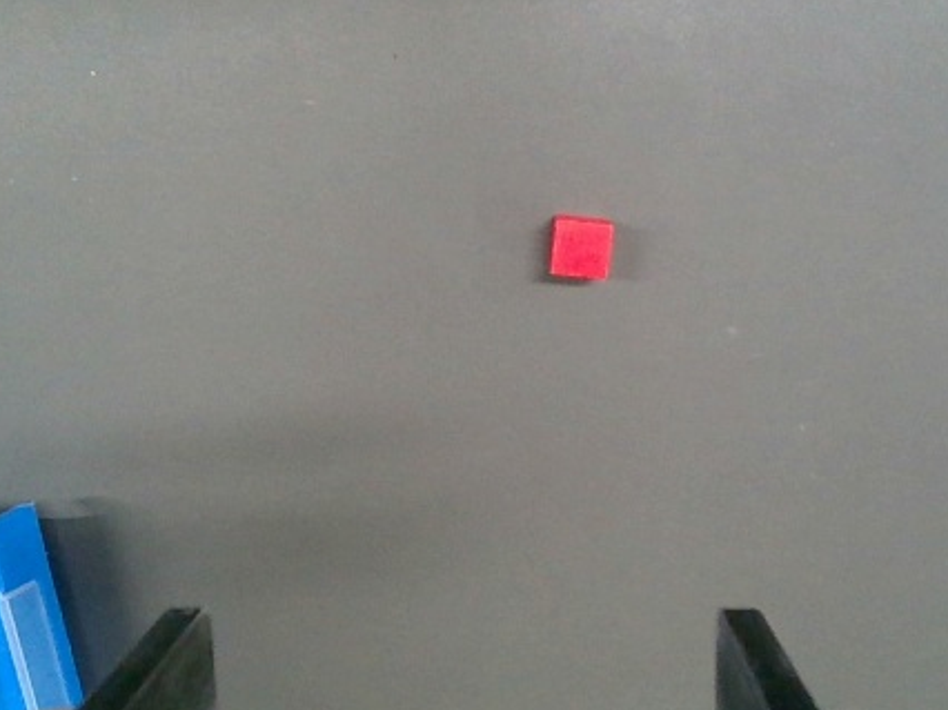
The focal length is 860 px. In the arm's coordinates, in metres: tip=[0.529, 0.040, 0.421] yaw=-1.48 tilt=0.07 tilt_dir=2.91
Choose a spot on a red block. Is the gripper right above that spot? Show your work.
Red block: at (579, 257)
Where the gripper would land: (494, 313)
Gap right in the image ≈ 0.056 m
Gap up in the image ≈ 0.039 m
Image right, in the arm's axes = (cos(yaw), sin(yaw)) = (cos(-1.48), sin(-1.48)) = (0.091, -0.996)
Image up, in the arm's axes = (-sin(yaw), cos(yaw)) = (0.996, 0.091)
Move = gap right · image right + gap up · image up = 0.056 · (0.091, -0.996) + 0.039 · (0.996, 0.091) = (0.044, -0.052) m
Target = tip + move = (0.529, 0.040) + (0.044, -0.052) = (0.573, -0.012) m
Distance to move = √(0.044² + (-0.052)²) = 0.068 m
Lined up (within 0.02 m)? 0.068 ≥ 0.02, so no
